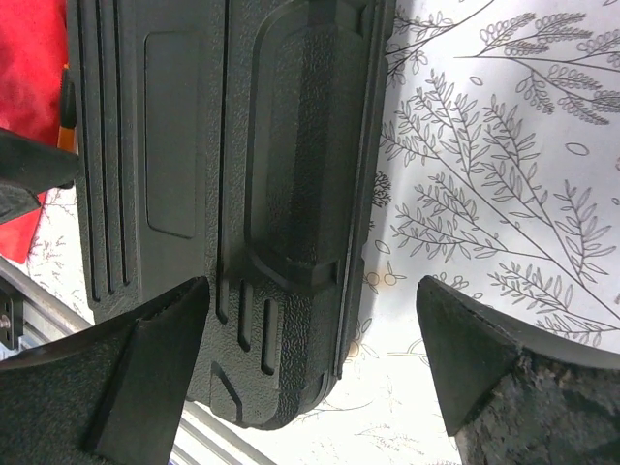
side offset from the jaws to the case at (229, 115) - 3.0 centimetres left
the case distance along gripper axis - 3.9 centimetres
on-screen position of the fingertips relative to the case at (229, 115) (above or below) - below
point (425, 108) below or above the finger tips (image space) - above
